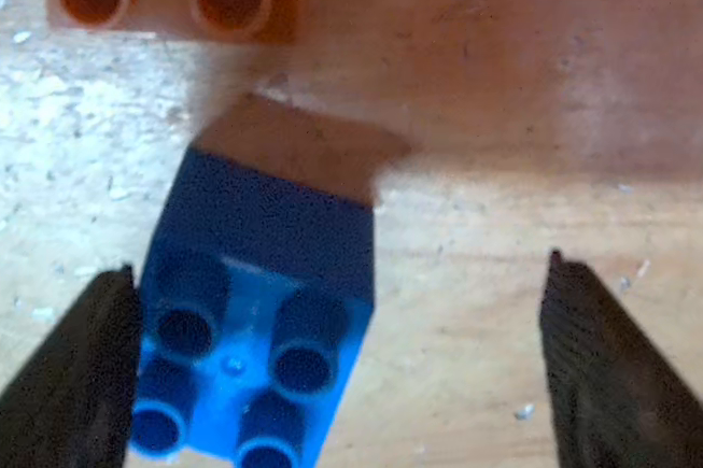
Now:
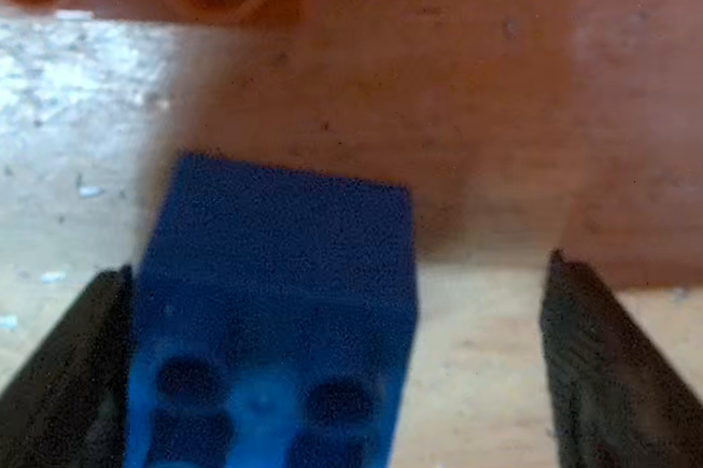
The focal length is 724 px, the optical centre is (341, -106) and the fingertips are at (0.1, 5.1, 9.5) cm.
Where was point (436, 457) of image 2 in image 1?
[418, 439]
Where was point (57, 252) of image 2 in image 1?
[90, 249]
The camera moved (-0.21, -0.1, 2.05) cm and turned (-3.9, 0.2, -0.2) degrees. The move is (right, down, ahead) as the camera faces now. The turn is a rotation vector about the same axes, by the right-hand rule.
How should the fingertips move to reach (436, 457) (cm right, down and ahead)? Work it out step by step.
In image 1: (418, 439)
Lens distortion: small
Corrected for the turn = (418, 439) rotated by (3.9, -0.2, 0.2) degrees = (410, 366)
Shift in y = 366 - 457 = -91 px
Pixels from centre = 366 - (-106) = 472 px
Depth = (focal length * move down - pixels from centre * move ahead) / shift = (724 * (-0.1) - 472 * 2.05) / (-91) = (-72.4 - 967.6) / (-91) = -1040 / (-91) = 11.4 cm
Right of the camera: about 1.5 cm
Down from the camera: about 8.3 cm
From the fingertips = (right, down, depth) - fingertips = (1.5, 8.3, 11.4) - (0.1, 5.1, 9.5) = (1.4, 3.2, 1.9) cm
Would the fingertips close on that exact spot? no
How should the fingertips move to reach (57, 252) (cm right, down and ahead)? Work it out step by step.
In image 1: (90, 249)
Lens distortion: small
Corrected for the turn = (90, 249) rotated by (3.9, -0.2, 0.2) degrees = (94, 189)
Shift in y = 189 - 252 = -63 px
Pixels from centre = 189 - (-106) = 295 px
Depth = (focal length * move down - pixels from centre * move ahead) / shift = (724 * (-0.1) - 295 * 2.05) / (-63) = (-72.4 - 604.75) / (-63) = -677.15 / (-63) = 10.7 cm
Right of the camera: about -4.2 cm
Down from the camera: about 4.9 cm
From the fingertips = (right, down, depth) - fingertips = (-4.2, 4.9, 10.7) - (0.1, 5.1, 9.5) = (-4.3, -0.2, 1.2) cm
Would the fingertips close on that exact spot? maybe
